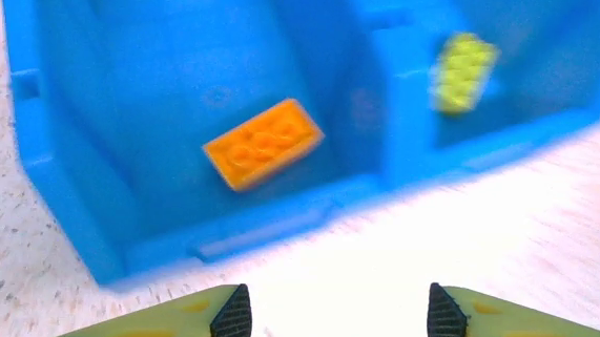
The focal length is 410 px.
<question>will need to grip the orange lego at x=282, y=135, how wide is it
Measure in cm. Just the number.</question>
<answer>3.5</answer>
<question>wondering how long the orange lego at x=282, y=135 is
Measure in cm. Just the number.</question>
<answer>6.5</answer>
